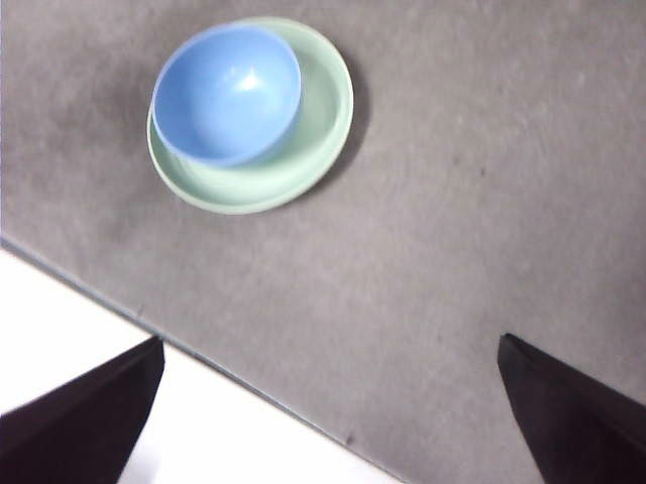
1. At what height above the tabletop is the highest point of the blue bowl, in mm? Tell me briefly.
Its top is 67 mm up.
